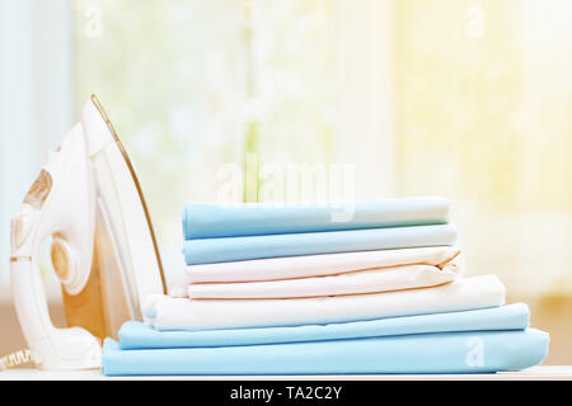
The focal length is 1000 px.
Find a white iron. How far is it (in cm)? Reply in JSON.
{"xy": [84, 246], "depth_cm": 104.2}
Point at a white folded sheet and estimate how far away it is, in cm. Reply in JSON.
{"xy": [323, 306], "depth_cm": 90.5}
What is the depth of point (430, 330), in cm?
89.8
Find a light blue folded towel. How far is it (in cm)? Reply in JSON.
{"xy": [343, 355], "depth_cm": 88.6}
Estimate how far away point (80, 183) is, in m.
1.04
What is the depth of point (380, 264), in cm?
91.3
